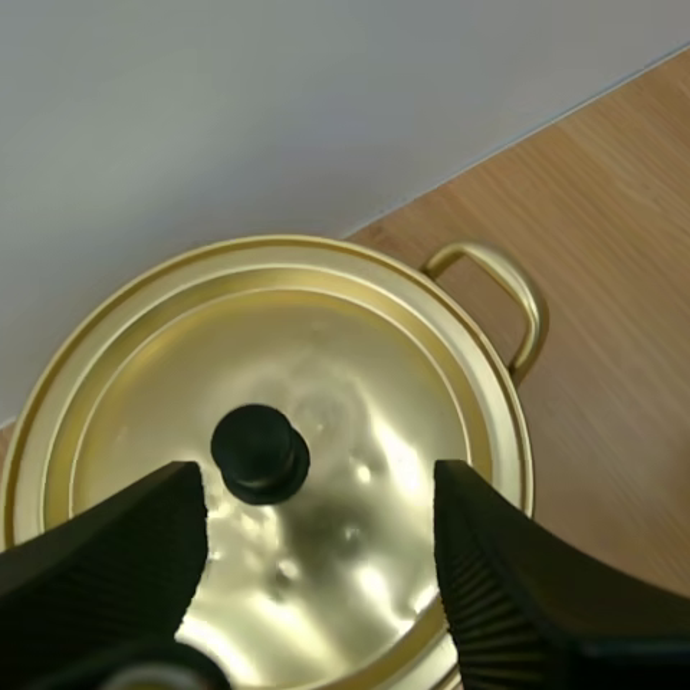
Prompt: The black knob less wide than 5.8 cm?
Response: yes

